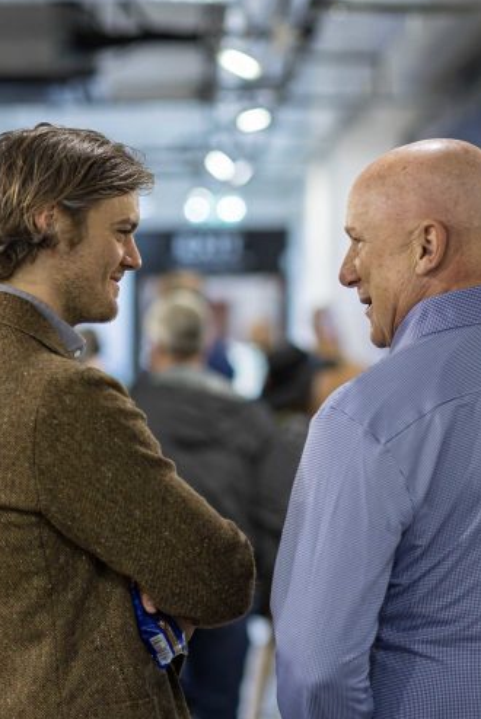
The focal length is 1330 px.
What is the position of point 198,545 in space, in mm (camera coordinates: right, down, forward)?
(-52, 232, 1650)

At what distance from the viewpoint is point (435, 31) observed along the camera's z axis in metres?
8.83

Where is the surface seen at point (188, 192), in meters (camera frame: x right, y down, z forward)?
(-0.67, -2.17, 17.25)

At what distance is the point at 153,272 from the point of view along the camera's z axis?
46.9ft

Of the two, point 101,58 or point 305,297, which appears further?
point 305,297

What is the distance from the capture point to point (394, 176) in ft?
5.28

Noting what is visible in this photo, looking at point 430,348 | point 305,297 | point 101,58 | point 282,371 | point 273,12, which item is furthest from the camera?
point 305,297

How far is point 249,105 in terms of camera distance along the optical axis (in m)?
9.29

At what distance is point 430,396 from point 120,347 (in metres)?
16.7

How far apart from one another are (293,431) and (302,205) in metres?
11.8

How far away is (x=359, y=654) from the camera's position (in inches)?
59.7

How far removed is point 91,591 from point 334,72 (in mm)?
8736

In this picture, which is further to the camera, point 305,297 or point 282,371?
point 305,297

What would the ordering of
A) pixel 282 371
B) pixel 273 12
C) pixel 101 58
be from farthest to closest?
pixel 101 58 → pixel 273 12 → pixel 282 371

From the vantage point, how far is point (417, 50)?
9380 millimetres

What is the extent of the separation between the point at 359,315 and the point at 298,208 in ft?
21.3

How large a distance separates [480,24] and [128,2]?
2.22 meters

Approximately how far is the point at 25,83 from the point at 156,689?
6202 millimetres

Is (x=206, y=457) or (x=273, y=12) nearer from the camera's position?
(x=206, y=457)

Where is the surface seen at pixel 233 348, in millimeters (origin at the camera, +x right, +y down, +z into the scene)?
(-74, -123, 14975)

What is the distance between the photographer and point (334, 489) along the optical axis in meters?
1.54

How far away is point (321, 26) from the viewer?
8.22 metres

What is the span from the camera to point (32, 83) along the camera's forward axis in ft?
24.4
